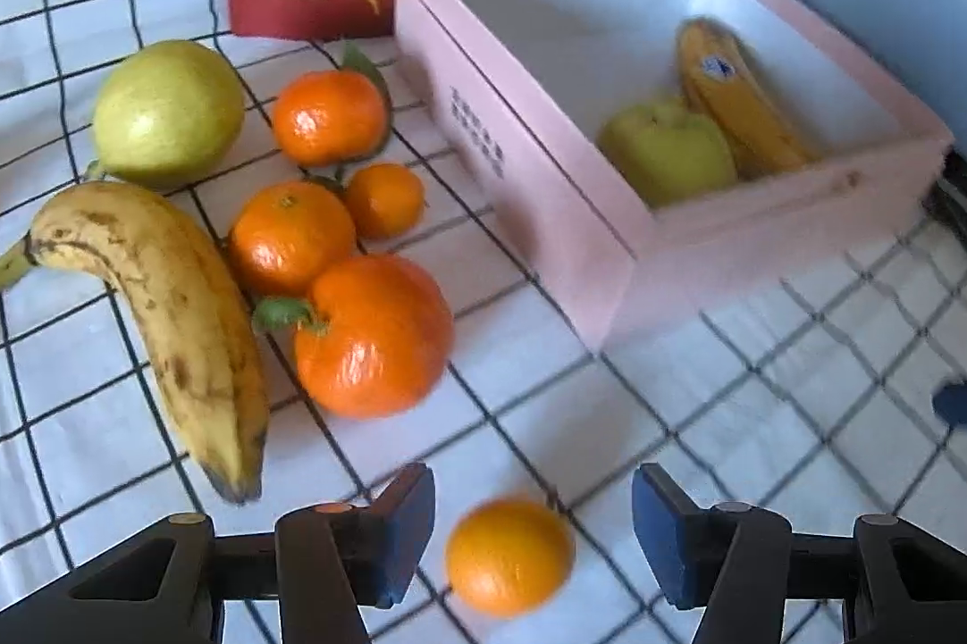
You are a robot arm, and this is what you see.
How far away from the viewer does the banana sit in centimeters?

29.6 centimeters

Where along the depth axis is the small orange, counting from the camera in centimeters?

15.8 centimeters

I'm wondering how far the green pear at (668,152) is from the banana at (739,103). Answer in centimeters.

11.4 centimeters

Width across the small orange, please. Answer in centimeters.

3.2 centimeters

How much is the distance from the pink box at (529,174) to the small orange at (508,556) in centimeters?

13.1 centimeters

